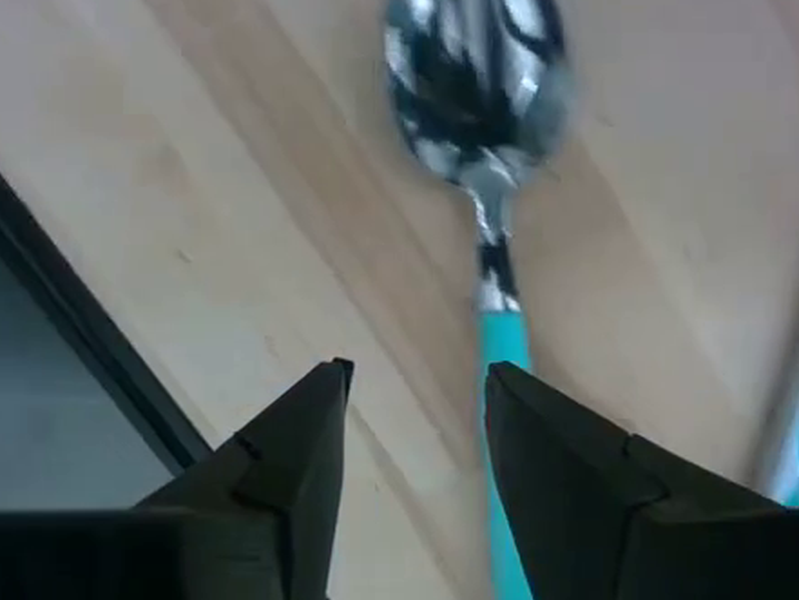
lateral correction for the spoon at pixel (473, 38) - Right
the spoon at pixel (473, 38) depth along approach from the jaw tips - 0.040 metres
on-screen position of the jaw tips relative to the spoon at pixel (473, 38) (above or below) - Below
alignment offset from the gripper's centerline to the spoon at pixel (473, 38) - 0.011 metres to the right / 0.063 metres up
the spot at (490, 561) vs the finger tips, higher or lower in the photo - Lower
